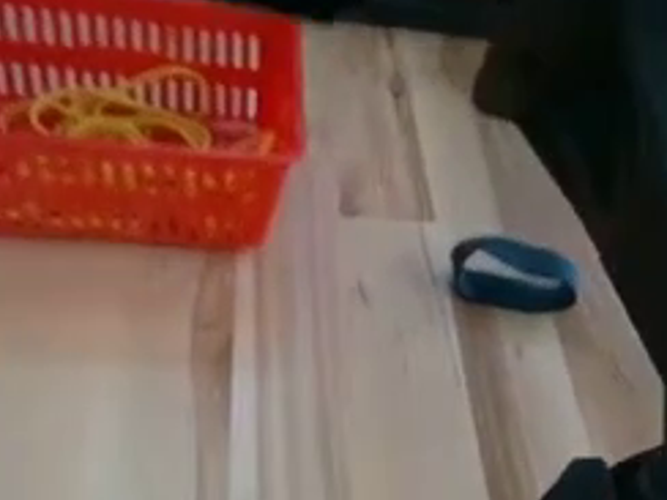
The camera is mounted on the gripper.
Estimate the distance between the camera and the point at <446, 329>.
Estimated at 366 millimeters.
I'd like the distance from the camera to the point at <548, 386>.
Looks like 346 millimeters.
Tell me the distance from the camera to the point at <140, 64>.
I'd estimate 434 millimeters.
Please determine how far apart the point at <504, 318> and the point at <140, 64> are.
Best guess: 198 millimeters.
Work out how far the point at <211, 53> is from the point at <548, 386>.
Estimated: 213 millimeters.
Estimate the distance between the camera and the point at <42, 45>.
Depth: 429 millimeters.
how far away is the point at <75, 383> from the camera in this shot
332 millimeters.
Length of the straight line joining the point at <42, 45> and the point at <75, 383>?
168 millimeters
